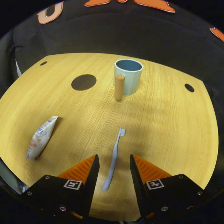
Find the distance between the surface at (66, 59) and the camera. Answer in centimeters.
It's about 40.5 cm away.
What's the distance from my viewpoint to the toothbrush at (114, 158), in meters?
About 0.192 m.
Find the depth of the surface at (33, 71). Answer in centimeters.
Maybe 37.7 cm.
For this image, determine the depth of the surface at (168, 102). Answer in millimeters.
Looks like 274 mm.
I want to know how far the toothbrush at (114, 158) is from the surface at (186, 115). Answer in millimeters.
Looks like 261 mm.
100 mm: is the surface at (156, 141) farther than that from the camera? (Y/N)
Y
